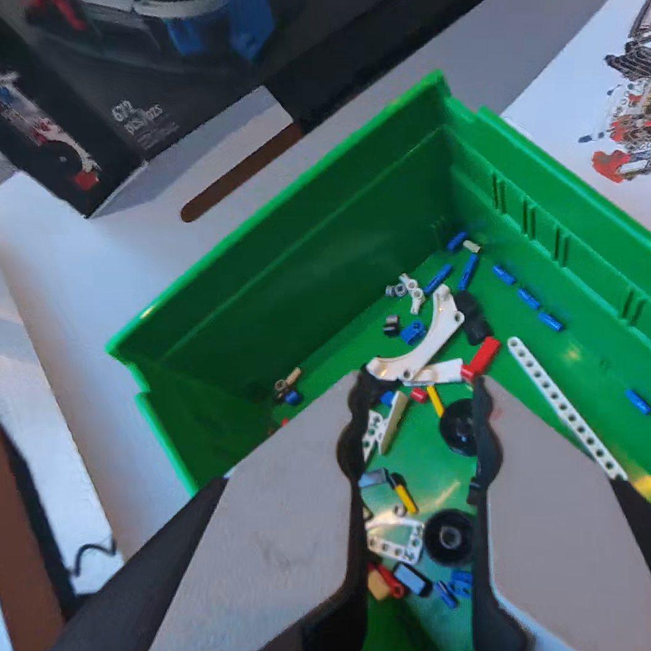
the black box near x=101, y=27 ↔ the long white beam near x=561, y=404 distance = 0.390 m.
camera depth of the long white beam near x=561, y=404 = 0.254 m.
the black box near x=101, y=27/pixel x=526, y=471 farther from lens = The black box near x=101, y=27.
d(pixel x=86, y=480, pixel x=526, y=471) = 0.354 m.
